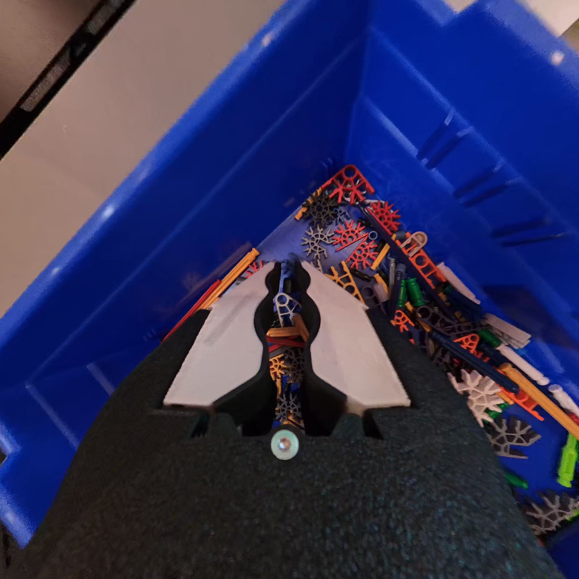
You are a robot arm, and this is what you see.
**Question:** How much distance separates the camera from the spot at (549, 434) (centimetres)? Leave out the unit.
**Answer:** 14.8

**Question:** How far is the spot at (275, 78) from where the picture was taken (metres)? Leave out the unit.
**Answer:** 0.074

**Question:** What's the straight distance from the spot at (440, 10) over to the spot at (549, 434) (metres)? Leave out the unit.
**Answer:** 0.218

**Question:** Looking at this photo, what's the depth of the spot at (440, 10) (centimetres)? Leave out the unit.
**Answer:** 6.6

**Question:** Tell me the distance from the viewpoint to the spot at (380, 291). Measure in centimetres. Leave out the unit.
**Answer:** 15.0

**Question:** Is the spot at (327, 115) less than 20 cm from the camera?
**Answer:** Yes.

